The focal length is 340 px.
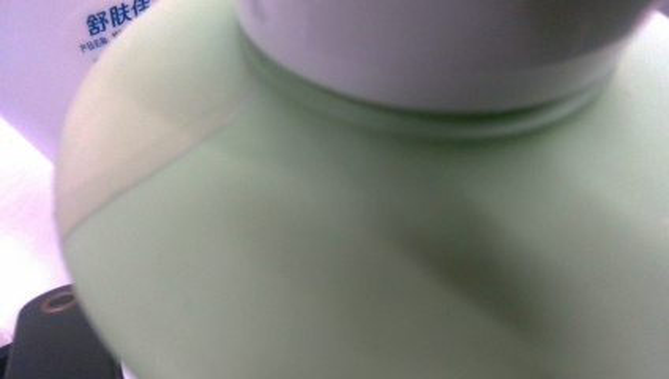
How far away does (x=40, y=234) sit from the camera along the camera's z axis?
0.24 m

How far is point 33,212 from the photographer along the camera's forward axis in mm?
249

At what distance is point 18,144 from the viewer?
0.29m

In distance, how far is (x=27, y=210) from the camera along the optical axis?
250 mm

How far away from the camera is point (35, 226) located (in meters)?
0.24

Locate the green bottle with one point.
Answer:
(355,253)
